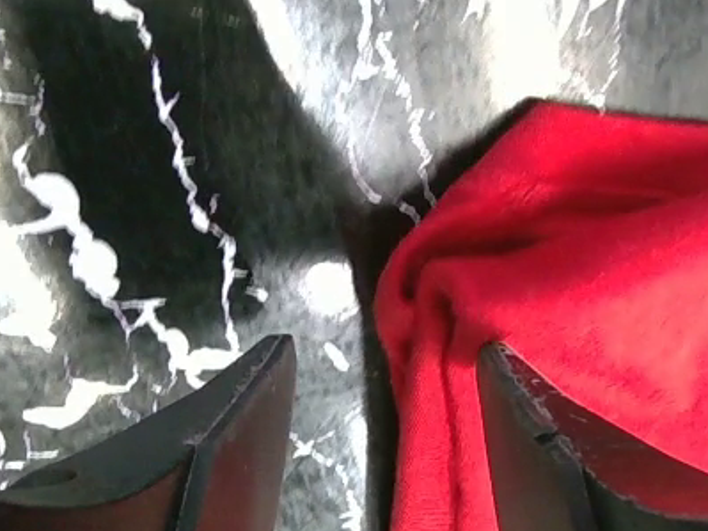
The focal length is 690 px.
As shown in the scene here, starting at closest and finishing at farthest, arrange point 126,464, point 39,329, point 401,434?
point 126,464 < point 39,329 < point 401,434

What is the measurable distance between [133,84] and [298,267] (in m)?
0.053

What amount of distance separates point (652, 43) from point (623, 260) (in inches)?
2.21

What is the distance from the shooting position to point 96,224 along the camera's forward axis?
142 millimetres

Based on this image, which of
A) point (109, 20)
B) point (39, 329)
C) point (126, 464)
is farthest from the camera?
point (39, 329)

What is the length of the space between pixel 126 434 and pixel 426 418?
85mm

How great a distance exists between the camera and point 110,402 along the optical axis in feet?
0.524

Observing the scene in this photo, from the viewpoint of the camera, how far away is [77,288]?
14.6 cm

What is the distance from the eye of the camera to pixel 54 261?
0.142 metres

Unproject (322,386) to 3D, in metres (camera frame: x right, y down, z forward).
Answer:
(-0.008, 0.031, 0.177)

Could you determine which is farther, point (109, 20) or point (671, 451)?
point (671, 451)

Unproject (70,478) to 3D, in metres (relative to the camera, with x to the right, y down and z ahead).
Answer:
(-0.030, 0.023, 0.074)

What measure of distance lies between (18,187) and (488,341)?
97mm

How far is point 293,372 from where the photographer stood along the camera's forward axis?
0.149 m

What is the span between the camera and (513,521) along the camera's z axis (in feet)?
0.355

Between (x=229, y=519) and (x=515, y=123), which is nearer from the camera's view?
(x=229, y=519)

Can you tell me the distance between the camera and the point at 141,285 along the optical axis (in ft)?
0.492

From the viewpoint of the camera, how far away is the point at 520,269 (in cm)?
15.1

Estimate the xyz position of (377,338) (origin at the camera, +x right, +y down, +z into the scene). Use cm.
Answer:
(0.6, 1.9, 17.6)

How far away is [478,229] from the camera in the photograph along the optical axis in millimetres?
157

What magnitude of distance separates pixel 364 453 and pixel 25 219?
0.347ft

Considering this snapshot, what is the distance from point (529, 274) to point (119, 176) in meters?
0.087

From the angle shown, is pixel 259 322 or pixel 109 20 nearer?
pixel 109 20
